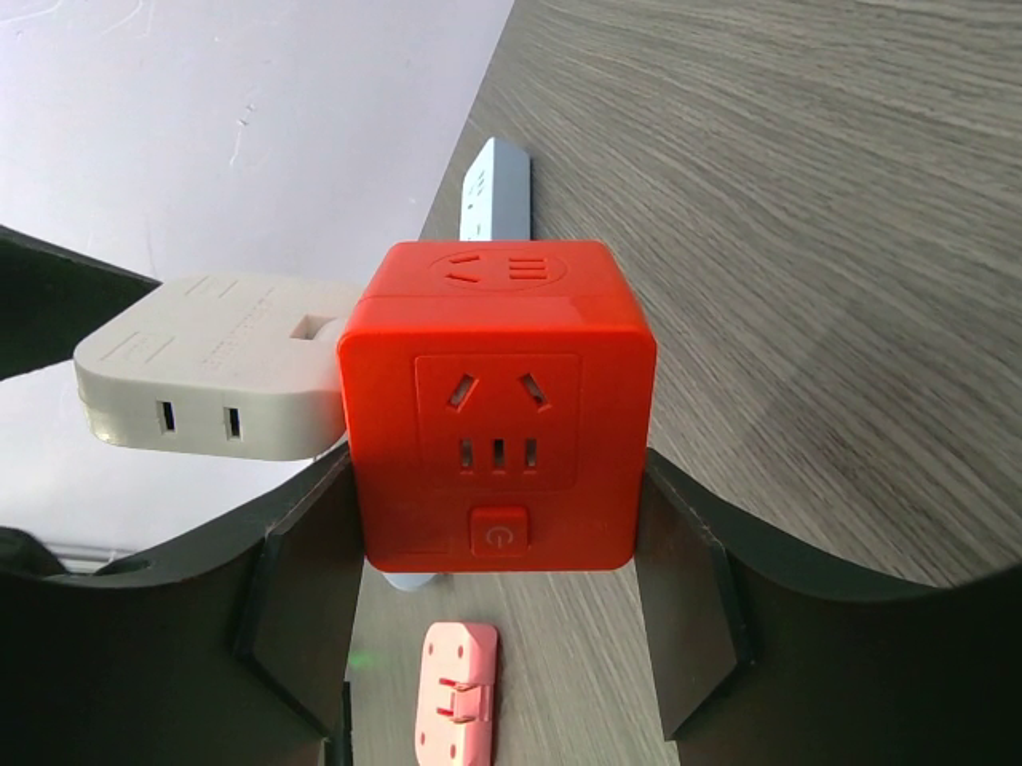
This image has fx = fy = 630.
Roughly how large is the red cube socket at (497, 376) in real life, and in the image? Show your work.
Actual span ≈ 7.6 cm
Endpoints: (496, 243), (500, 570)
Apparent span = √((500 − 496)² + (570 − 243)²) = 327 px
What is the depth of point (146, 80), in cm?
50.7
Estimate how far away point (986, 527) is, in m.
0.124
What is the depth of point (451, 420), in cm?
11.8
